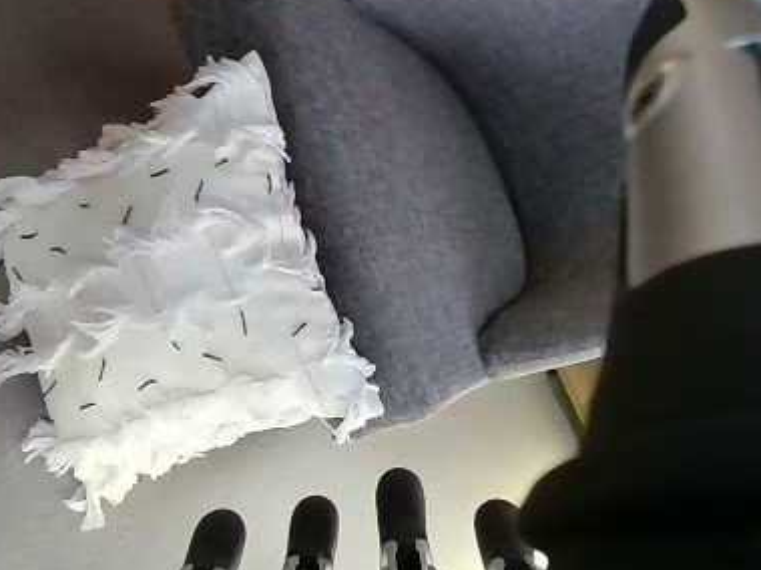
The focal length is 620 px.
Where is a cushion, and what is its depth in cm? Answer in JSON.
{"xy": [169, 326], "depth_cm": 64.6}
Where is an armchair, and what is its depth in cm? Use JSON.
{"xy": [410, 137], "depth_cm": 86.9}
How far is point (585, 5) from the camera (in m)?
1.037
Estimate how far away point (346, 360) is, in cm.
67.8
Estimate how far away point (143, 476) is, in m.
0.840
